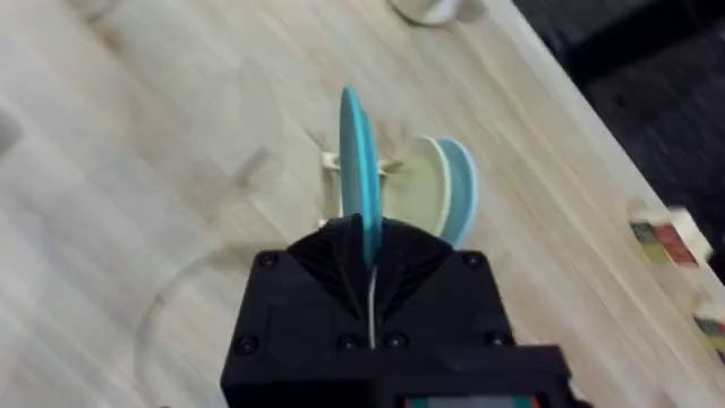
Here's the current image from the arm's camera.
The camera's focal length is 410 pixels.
the cream plate at [428, 186] distance from viewpoint: 359 mm.
the cream plate at [428, 186] → the light-blue plate at [460, 180] length: 27 mm.
lens-to-light-blue plate at [460, 180] distance: 354 mm.
